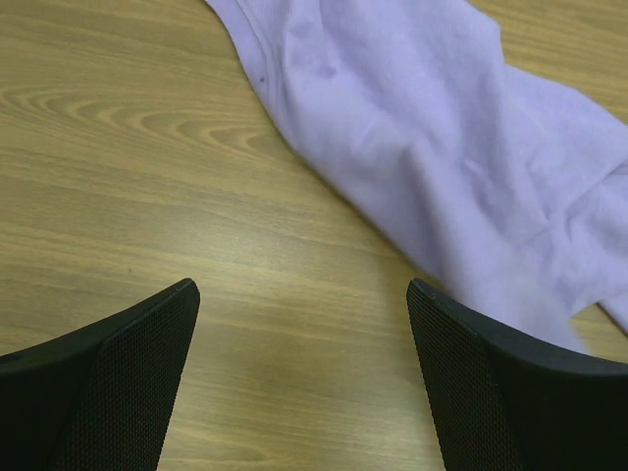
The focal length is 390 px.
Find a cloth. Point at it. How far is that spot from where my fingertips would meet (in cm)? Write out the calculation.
Where the fingertips would meet: at (300, 288), depth ≈ 14.9 cm
Cloth: at (489, 169), depth ≈ 25.8 cm
Ahead = object depth − fingertip depth = 25.8 − 14.9 = 10.9 cm
Right of the fingertips ≈ 12.3 cm
Down from the fingertips ≈ -6.7 cm
Distance = √(ahead² + right² + down²) = √(10.9² + 12.3² + (-6.7)²) = 17.7 cm
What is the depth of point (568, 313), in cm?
27.5
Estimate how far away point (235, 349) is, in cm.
25.8
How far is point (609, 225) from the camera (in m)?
0.263
